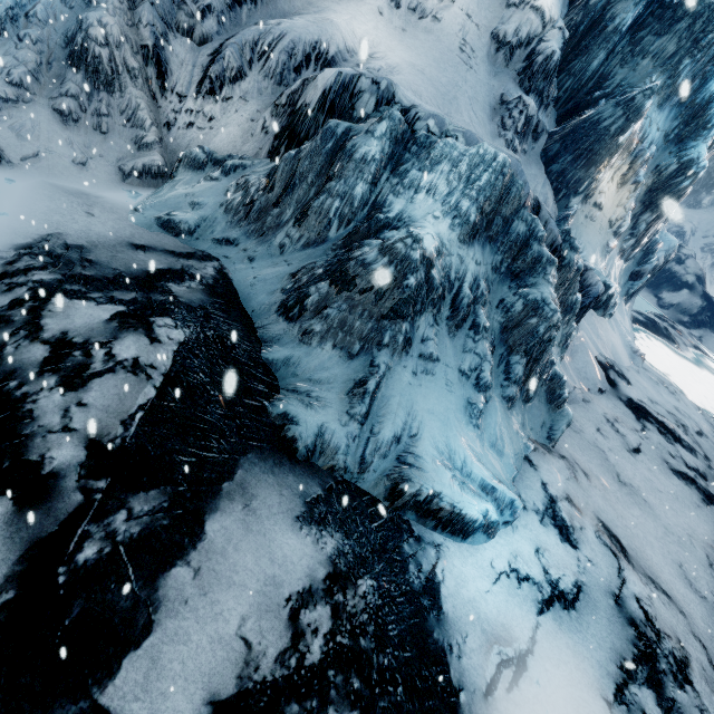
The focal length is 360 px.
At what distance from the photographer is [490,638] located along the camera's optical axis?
5.90 metres

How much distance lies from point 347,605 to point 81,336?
5.34m

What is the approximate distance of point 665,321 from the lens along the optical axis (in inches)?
1411

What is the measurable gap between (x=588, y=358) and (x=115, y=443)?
17.1m

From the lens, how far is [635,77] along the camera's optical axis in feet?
59.2

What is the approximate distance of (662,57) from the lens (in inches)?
698

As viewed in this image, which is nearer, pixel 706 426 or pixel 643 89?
pixel 643 89

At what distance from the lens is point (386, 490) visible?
6637 mm

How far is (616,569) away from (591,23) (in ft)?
79.2

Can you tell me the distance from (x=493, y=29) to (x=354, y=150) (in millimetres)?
14632

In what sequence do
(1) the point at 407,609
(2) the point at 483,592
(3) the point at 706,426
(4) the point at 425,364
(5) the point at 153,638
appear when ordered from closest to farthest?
(5) the point at 153,638 < (1) the point at 407,609 < (2) the point at 483,592 < (4) the point at 425,364 < (3) the point at 706,426

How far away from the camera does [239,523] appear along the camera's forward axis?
4.89 meters

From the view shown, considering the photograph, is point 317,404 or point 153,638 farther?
point 317,404

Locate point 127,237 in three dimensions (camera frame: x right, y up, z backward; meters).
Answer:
(-5.27, 2.76, -8.20)

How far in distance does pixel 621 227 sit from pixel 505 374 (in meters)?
16.8

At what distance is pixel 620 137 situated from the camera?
55.7 ft

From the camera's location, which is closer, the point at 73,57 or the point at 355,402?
the point at 355,402

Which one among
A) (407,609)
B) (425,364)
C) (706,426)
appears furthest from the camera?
(706,426)

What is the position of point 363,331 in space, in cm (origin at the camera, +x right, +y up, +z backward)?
(13, 53, -755)

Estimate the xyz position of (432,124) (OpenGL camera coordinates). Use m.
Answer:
(1.92, 5.93, -9.09)

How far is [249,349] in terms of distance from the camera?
22.6 feet

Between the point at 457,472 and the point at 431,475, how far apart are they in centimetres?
93

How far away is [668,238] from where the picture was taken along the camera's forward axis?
2434 cm
